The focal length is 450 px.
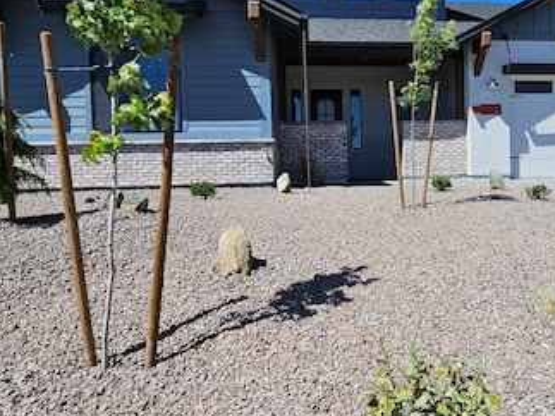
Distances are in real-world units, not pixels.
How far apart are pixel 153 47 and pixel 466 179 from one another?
10.4 m

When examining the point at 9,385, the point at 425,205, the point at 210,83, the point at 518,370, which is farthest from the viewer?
the point at 210,83

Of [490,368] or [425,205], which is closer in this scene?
[490,368]

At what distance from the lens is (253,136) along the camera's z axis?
1086cm

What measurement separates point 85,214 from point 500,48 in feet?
35.4

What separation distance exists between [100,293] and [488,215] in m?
5.22

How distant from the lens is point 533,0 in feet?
35.7

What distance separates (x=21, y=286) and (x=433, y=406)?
417 cm

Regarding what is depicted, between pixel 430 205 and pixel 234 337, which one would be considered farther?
pixel 430 205

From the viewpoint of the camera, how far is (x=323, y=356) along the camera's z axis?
329 centimetres

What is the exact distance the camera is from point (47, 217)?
23.2 feet

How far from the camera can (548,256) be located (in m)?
4.54

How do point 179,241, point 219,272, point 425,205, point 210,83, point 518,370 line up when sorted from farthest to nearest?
1. point 210,83
2. point 425,205
3. point 179,241
4. point 219,272
5. point 518,370

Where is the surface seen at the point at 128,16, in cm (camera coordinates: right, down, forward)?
(-93, -127, 319)

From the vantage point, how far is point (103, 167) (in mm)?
11544

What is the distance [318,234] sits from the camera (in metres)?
6.05

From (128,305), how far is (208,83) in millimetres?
7391

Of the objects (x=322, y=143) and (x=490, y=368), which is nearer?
(x=490, y=368)

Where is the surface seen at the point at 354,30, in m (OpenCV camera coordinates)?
(2.31, -5.23, 12.73)

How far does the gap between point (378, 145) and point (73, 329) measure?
37.8 feet

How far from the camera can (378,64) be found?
13726 mm

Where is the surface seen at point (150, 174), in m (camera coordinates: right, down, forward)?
(-2.73, -0.83, 11.28)

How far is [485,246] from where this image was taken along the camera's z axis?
16.6 feet
